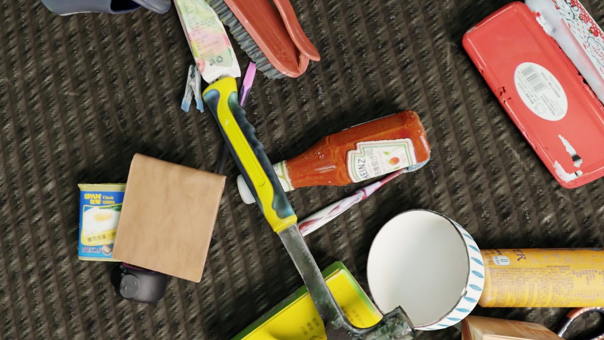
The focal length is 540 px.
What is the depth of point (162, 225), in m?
0.558
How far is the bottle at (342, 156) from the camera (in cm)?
59.1
